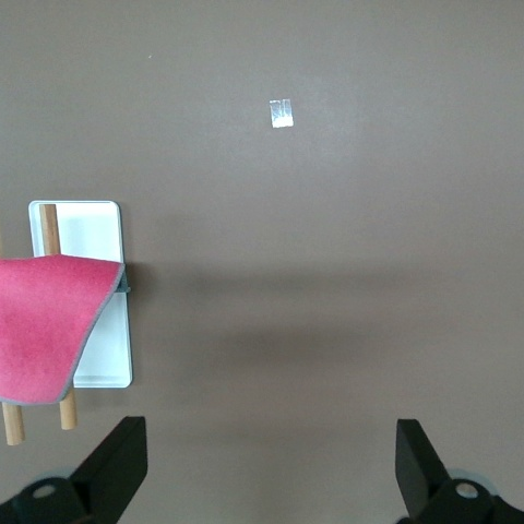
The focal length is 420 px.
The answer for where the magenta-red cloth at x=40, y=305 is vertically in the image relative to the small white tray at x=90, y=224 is down.
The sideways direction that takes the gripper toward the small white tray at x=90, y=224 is left.
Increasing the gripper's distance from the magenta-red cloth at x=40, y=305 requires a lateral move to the right.
